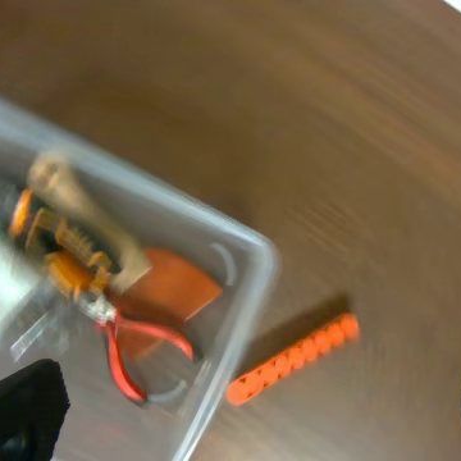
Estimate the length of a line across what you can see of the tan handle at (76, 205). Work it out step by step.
Real span ≈ 14.1 cm
Edges: (38, 158), (137, 279)
Span in pixels = sqrt((137 - 38)^2 + (279 - 158)^2) = 156 px
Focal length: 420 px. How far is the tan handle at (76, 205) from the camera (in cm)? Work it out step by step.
Distance from the camera = focal length * real span / span in pixels = 420 * 14.1 / 156 = 38.0 cm
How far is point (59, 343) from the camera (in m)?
0.360
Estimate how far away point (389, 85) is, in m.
0.374
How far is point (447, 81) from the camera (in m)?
0.374
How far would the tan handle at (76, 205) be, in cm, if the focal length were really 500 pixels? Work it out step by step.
Distance from the camera = focal length * real span / span in pixels = 500 * 14.1 / 156 = 45.2 cm
